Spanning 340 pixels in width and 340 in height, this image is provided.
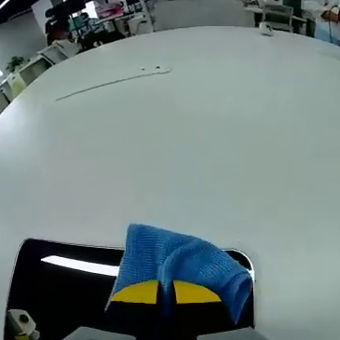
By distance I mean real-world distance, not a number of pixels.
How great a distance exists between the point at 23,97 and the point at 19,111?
0.201 metres

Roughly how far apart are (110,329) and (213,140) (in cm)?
19.8

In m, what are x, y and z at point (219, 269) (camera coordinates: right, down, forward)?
(0.030, 0.058, 0.102)

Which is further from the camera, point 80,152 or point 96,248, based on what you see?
point 80,152

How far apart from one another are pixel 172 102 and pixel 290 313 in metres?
0.283

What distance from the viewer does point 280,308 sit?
0.096 meters

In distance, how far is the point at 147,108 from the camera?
281 millimetres

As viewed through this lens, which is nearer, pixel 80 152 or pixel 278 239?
pixel 278 239

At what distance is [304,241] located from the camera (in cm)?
12.4

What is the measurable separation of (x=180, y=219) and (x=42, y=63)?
439.6cm

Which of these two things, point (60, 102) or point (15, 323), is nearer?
point (15, 323)

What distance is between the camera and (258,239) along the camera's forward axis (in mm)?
135

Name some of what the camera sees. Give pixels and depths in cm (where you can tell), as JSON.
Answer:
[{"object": "flat rectangular mirror", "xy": [70, 298]}, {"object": "folded blue cleaning cloth", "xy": [181, 261], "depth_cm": 10.6}]

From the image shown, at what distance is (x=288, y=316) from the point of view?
0.297 feet

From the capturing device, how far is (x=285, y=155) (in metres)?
0.184

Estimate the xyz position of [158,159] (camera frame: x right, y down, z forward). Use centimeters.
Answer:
(-1.2, -1.1, 20.6)

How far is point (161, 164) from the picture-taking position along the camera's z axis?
20.2cm

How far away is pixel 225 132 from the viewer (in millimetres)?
218
